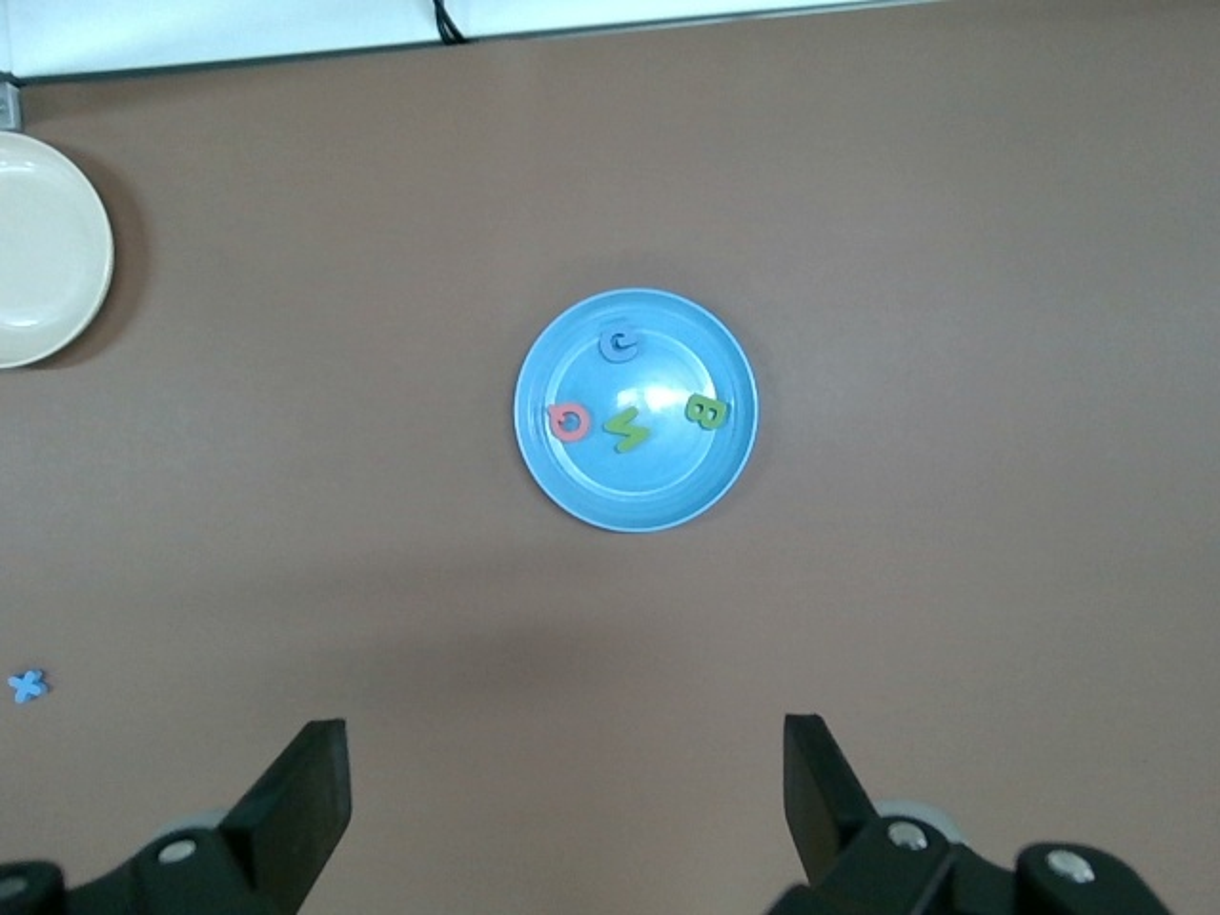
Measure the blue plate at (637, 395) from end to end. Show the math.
Physical size ≈ 20.0 cm
Endpoints: (515, 410), (757, 410)
Apparent size = 757 - 515 = 242 px
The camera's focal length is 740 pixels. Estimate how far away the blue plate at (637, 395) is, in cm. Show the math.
Distance = focal length * physical size / apparent size = 740 * 20.0 / 242 = 61.2 cm
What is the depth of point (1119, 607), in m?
0.612
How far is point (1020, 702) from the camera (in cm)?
61.4
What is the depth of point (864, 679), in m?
0.617
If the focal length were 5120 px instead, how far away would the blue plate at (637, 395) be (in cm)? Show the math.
Distance = focal length * physical size / apparent size = 5120 * 20.0 / 242 = 423.1 cm
